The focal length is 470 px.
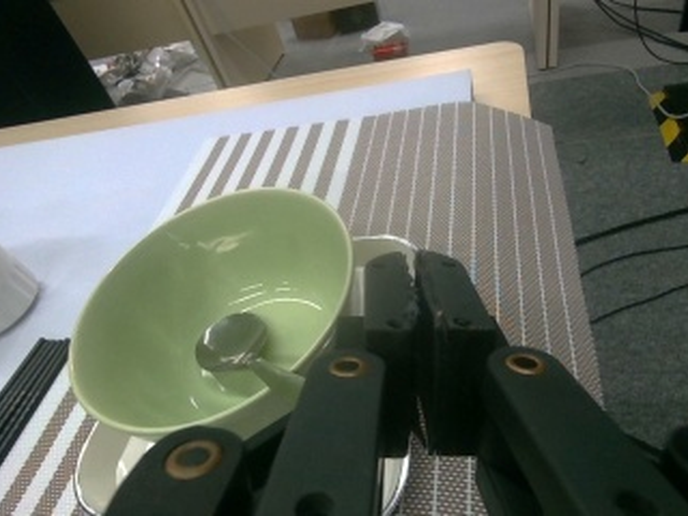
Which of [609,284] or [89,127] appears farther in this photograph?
[609,284]

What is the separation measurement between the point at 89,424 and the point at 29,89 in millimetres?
1650

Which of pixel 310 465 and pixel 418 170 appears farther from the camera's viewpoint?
pixel 418 170

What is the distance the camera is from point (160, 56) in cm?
259.2

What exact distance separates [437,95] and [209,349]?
0.269 metres

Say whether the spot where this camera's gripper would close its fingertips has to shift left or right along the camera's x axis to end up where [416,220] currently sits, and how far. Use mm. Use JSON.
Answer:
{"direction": "right", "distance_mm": 29}

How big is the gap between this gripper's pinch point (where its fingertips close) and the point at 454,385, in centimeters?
4.0

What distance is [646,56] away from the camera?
1462mm

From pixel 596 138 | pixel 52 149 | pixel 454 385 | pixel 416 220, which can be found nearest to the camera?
pixel 454 385

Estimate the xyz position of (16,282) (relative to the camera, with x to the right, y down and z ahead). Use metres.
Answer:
(-0.219, 0.017, 0.322)

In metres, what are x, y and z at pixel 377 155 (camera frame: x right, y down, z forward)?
(0.025, -0.074, 0.340)

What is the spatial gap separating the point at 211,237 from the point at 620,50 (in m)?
1.772

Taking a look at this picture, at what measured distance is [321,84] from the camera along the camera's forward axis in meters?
0.491

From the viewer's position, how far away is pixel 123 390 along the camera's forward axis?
0.634 ft

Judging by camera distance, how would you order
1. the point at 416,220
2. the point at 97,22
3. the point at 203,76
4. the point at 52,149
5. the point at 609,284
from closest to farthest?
1. the point at 416,220
2. the point at 52,149
3. the point at 609,284
4. the point at 97,22
5. the point at 203,76

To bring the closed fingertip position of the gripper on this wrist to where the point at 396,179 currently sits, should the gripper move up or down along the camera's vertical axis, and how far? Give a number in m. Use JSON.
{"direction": "up", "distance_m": 0.060}

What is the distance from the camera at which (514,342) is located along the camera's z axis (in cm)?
21.7

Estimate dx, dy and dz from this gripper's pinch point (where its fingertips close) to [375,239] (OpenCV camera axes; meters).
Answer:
(0.003, -0.017, 0.145)

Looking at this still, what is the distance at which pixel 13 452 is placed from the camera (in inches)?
9.99

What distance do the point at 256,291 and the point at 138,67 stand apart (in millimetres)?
2755

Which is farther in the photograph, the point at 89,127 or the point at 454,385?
the point at 89,127

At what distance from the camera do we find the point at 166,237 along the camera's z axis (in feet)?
0.767

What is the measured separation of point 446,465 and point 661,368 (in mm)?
829

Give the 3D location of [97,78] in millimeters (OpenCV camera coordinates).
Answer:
(-762, -557, 1482)

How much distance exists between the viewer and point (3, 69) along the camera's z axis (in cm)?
141.2

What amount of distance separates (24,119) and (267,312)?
1682mm

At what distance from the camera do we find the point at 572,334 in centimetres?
22.7
